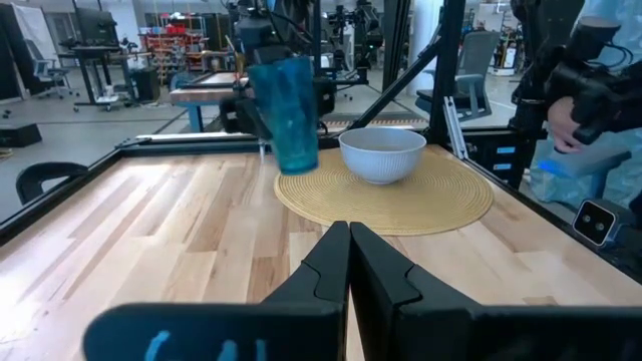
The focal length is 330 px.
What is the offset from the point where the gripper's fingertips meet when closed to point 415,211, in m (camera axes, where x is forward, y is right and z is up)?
(0.379, 0.129, -0.023)

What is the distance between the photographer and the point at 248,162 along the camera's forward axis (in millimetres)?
696

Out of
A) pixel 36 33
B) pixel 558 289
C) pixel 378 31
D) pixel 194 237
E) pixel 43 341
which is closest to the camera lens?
pixel 43 341

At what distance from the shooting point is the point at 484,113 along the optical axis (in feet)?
7.972

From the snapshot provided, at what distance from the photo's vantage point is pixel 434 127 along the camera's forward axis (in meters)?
0.773

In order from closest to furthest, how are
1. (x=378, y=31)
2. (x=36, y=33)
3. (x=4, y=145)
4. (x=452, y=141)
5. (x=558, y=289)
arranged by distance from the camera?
(x=558, y=289) → (x=452, y=141) → (x=378, y=31) → (x=4, y=145) → (x=36, y=33)

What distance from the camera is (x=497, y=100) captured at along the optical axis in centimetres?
315.0

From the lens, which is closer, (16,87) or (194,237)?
(194,237)

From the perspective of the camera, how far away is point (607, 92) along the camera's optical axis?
0.385 m

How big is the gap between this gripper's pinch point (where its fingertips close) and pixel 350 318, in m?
0.227

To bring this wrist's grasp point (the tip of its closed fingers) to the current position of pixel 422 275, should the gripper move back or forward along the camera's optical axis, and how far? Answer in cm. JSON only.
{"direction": "back", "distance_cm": 4.1}

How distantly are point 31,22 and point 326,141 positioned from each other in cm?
527.4

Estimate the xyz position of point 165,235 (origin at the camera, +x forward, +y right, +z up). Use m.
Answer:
(0.443, -0.217, -0.072)

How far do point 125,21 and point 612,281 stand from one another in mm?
5228

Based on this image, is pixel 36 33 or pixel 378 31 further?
pixel 36 33

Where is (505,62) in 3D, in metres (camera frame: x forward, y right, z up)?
(4.080, 2.302, 1.526)

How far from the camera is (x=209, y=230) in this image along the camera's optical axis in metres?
0.452

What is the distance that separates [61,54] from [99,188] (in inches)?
183.43

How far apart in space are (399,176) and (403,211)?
0.258 ft

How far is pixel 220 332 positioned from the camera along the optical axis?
3.5cm

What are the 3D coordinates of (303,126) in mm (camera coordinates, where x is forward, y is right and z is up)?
(454, -28, 78)

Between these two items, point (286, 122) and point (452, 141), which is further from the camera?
point (452, 141)

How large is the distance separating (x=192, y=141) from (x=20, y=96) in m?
5.143

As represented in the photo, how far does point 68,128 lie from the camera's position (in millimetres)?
3665

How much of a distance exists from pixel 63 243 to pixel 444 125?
0.742 meters

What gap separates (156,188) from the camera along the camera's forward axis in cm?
58.2

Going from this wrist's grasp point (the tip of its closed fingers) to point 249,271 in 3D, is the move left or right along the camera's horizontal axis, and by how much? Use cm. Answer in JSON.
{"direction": "left", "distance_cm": 9.5}
